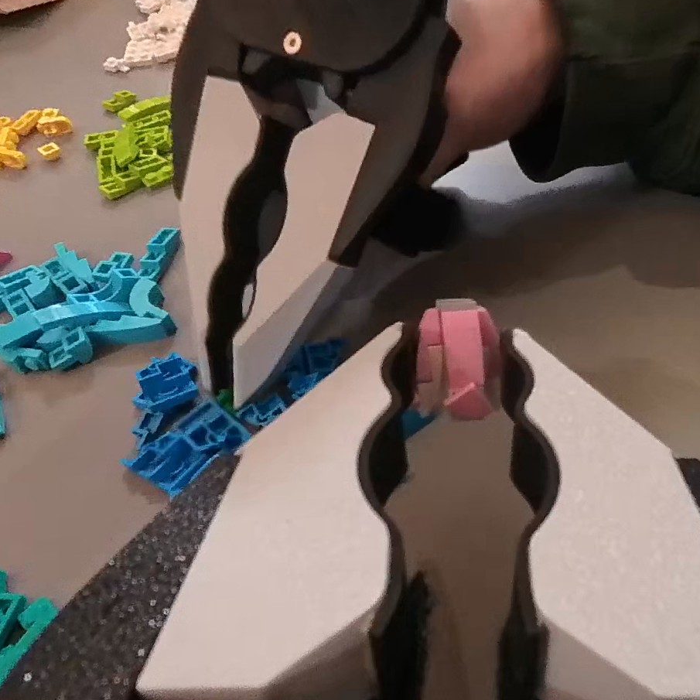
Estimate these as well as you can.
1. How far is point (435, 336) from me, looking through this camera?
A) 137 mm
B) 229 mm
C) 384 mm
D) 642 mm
A
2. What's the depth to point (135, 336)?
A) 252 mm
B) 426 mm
A
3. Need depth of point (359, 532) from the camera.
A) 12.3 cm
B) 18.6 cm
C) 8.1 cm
C
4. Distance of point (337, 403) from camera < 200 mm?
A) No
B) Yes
B
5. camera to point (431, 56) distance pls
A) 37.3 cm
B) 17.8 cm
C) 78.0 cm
B
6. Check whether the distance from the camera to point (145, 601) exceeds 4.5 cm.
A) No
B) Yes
B
